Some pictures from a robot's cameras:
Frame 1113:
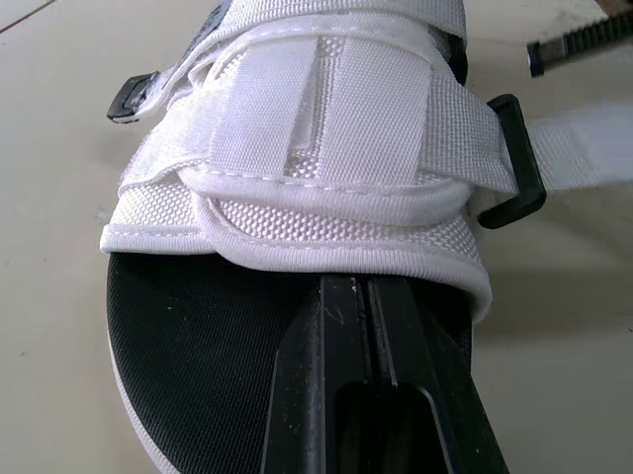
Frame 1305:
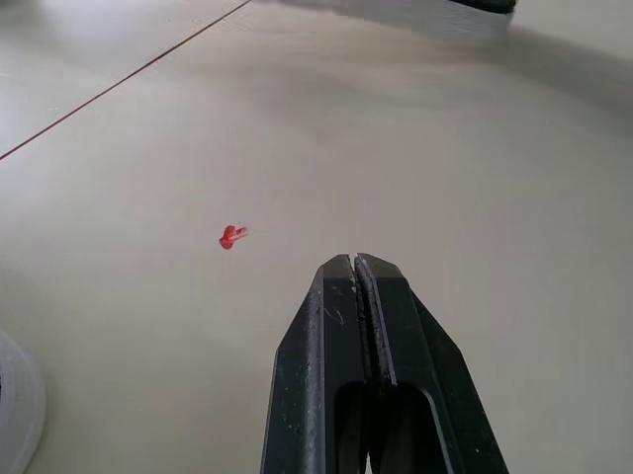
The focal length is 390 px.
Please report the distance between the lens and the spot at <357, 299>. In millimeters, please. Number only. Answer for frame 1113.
67

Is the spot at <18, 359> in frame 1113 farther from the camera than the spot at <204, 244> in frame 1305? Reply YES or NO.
NO

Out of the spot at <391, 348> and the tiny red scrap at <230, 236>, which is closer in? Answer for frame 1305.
spot at <391, 348>

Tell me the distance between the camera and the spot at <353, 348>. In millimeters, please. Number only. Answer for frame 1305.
63

